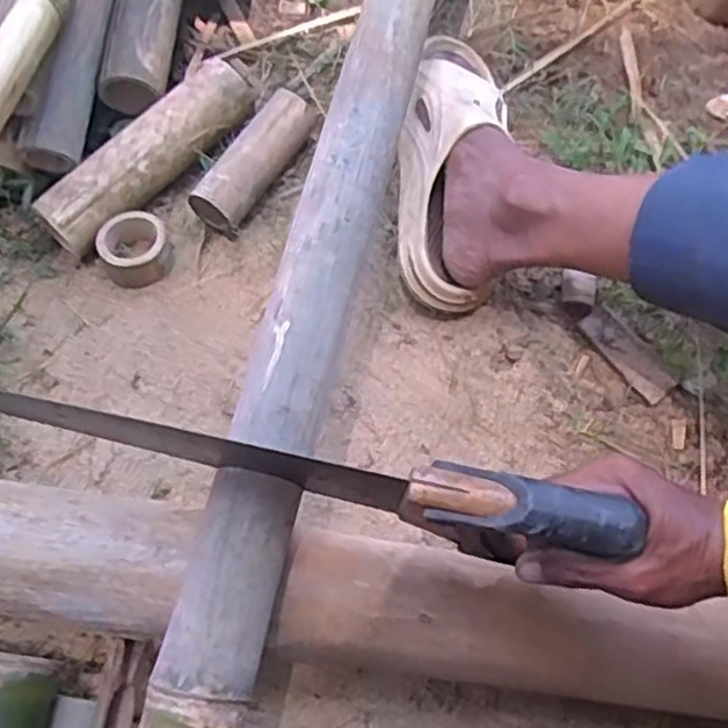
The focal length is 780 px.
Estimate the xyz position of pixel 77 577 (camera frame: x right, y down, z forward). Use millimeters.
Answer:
(-183, 136, 497)

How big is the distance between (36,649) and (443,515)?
1.250ft

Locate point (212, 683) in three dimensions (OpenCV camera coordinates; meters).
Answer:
(-0.084, 0.176, 0.431)

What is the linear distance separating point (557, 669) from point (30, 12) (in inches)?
26.15

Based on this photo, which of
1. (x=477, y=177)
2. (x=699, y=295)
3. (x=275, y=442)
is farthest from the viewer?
(x=477, y=177)

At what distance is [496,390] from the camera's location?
27.09 inches

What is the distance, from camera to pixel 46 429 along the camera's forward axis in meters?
0.682

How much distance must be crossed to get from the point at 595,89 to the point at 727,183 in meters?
0.321

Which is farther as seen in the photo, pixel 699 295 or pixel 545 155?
pixel 545 155

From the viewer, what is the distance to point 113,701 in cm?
52.9

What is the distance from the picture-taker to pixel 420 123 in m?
0.701

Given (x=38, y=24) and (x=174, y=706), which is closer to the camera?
(x=174, y=706)

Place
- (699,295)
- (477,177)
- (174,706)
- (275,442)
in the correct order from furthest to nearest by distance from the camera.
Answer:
(477,177)
(699,295)
(275,442)
(174,706)

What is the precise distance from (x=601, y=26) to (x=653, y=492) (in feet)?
2.028

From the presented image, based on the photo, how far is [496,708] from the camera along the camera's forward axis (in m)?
0.599

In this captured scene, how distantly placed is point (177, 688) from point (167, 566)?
0.093m

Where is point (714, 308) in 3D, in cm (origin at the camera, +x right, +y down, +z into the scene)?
(25.4, -4.0, 56.5)

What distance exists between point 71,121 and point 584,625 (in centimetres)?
64.1

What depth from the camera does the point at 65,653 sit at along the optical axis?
1.996 ft

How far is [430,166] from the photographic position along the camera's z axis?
0.693 m

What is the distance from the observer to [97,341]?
71.7 cm

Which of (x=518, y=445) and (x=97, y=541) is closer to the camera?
(x=97, y=541)

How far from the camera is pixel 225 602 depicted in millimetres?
444
